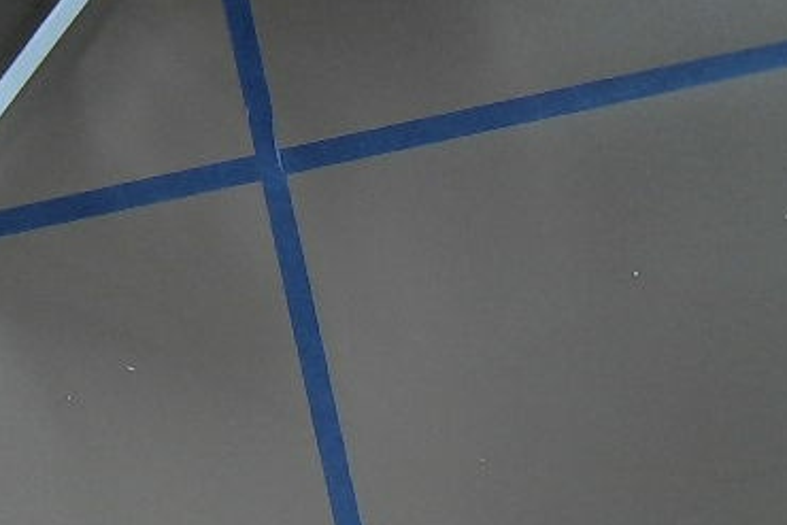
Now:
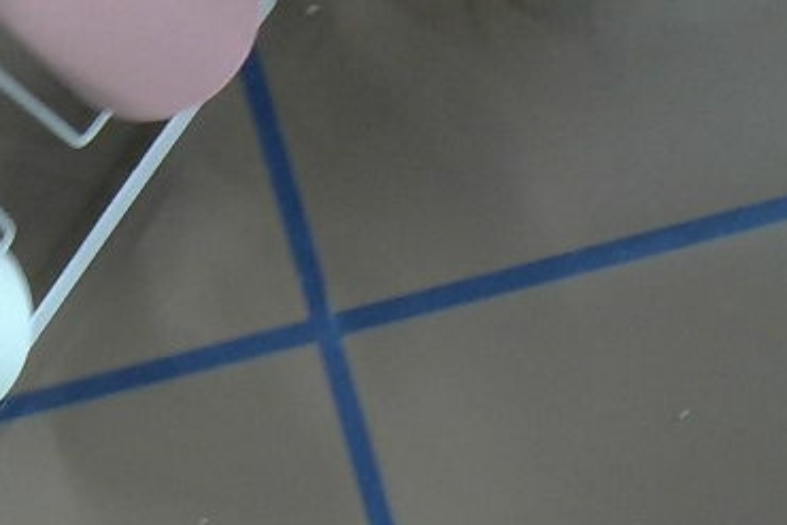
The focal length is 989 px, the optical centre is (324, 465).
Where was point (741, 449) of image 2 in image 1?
[699, 311]
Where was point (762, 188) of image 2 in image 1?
[736, 37]
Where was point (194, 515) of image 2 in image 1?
[126, 358]
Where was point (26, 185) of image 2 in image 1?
out of view
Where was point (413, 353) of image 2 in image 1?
[363, 196]
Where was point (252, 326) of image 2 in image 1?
[194, 160]
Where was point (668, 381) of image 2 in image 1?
[628, 237]
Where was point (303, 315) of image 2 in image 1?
[248, 151]
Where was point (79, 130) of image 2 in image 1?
out of view
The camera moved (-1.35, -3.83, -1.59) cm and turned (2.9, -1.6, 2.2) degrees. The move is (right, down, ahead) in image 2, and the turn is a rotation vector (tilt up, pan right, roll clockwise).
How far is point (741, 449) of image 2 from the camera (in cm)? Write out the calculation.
In image 1: (699, 311)
Lens distortion: small
Without the rotation = (699, 311) rotated by (-2.9, 1.6, -2.2) degrees = (723, 346)
Parallax in y = 346 - 449 = -103 px
Pixels from centre = 346 - 465 = -119 px
Depth = (focal length * move down - pixels from centre * move ahead) / parallax = (989 * (-3.83) - (-119) * (-1.59)) / (-103) = (-3787.87 - 189.21) / (-103) = -3977.08 / (-103) = 38.6 cm
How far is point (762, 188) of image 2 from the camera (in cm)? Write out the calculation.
In image 1: (736, 37)
Lens distortion: small
Without the rotation = (736, 37) rotated by (-2.9, 1.6, -2.2) degrees = (744, 75)
Parallax in y = 75 - 188 = -113 px
Pixels from centre = 75 - 465 = -390 px
Depth = (focal length * move down - pixels from centre * move ahead) / parallax = (989 * (-3.83) - (-390) * (-1.59)) / (-113) = (-3787.87 - 620.1) / (-113) = -4407.97 / (-113) = 39.0 cm
